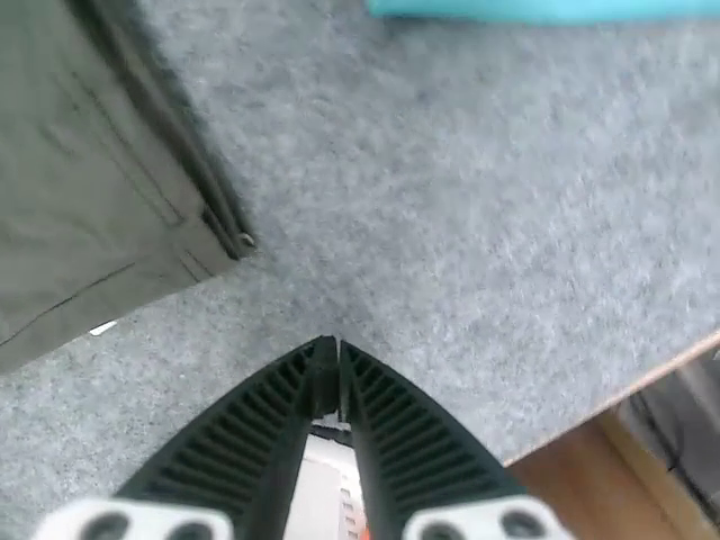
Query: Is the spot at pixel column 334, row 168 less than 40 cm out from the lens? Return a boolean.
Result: True
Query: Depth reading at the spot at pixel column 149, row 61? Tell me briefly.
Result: 20.0 cm, roughly.
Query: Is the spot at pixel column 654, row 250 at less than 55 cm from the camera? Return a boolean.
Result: True
